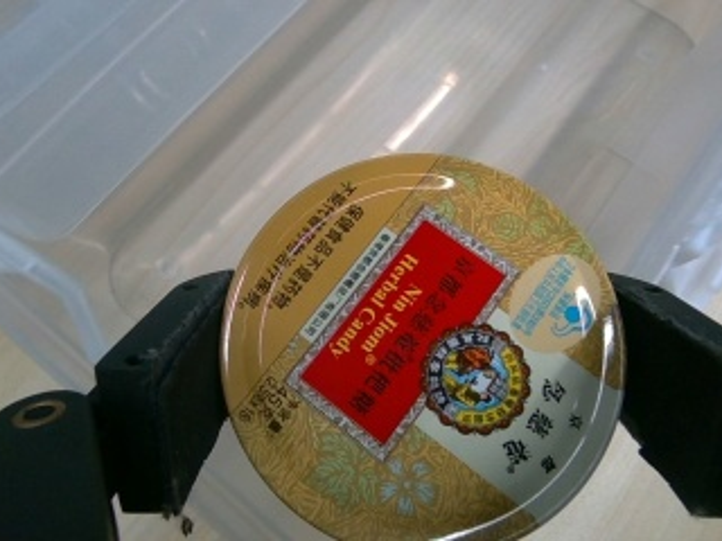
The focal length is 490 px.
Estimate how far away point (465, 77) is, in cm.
26.5
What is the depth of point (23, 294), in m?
0.228
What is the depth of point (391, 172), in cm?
8.4
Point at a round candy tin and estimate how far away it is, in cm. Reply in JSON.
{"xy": [425, 332], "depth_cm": 7.9}
